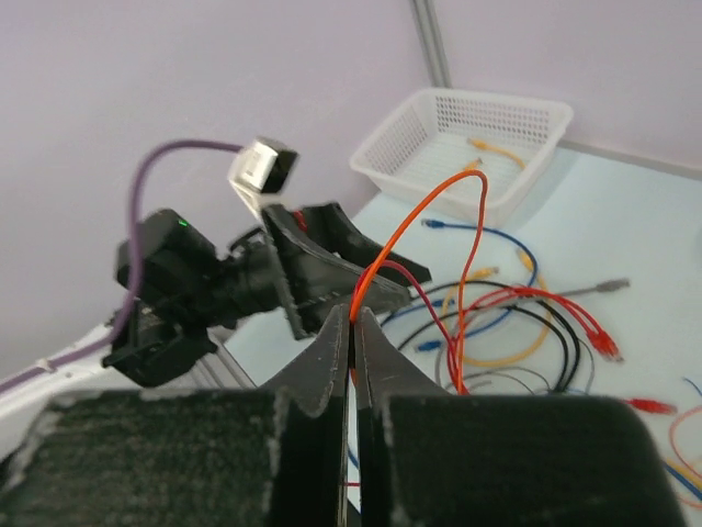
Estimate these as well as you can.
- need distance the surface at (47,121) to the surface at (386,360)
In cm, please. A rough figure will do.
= 65
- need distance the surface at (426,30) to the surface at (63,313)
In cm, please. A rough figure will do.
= 84
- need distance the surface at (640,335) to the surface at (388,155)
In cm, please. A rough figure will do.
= 57
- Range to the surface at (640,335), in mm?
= 554
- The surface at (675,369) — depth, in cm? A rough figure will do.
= 52
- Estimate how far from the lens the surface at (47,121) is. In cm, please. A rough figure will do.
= 56
